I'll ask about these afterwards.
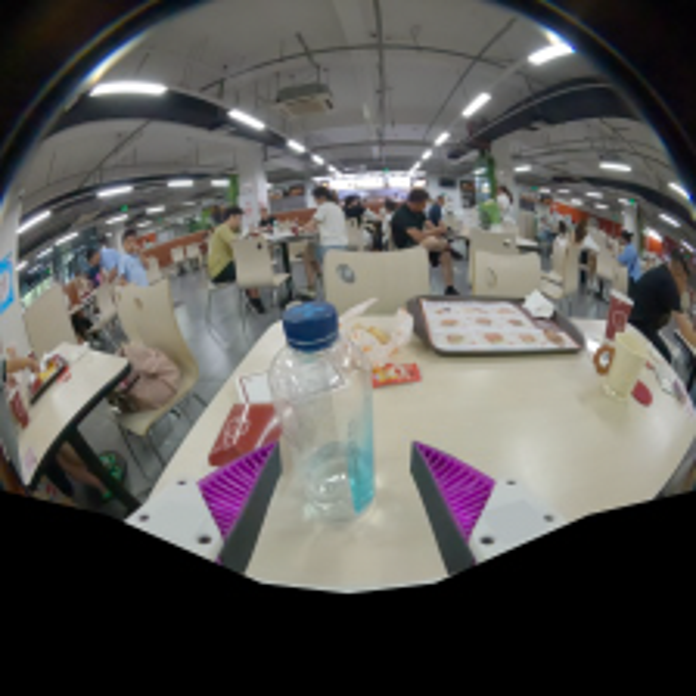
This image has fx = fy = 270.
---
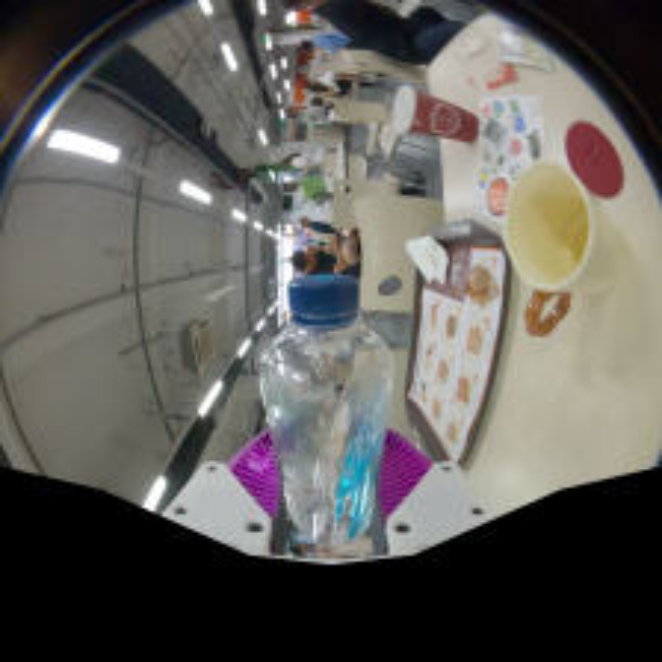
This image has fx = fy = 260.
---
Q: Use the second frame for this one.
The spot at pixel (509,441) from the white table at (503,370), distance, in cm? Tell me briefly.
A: Close to 9.7 centimetres.
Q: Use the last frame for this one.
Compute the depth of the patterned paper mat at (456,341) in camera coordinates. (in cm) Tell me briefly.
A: I'd estimate 39.8 centimetres.
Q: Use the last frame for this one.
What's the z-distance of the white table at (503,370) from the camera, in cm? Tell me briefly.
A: Estimated at 28.3 centimetres.
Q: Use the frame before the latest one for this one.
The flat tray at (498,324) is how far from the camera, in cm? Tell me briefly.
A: Roughly 55.3 centimetres.
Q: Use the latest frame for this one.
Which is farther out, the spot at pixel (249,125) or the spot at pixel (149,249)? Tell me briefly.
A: The spot at pixel (249,125) is the more distant one.
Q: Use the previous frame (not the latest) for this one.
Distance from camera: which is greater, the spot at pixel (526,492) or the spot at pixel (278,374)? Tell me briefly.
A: The spot at pixel (278,374), by depth.
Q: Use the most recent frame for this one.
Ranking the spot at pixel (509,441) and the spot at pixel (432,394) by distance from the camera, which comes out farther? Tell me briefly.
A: The spot at pixel (432,394), by depth.
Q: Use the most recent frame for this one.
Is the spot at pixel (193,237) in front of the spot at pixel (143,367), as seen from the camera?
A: No.
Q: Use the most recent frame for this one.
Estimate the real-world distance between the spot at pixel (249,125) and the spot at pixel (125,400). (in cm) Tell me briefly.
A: ~732.9 centimetres
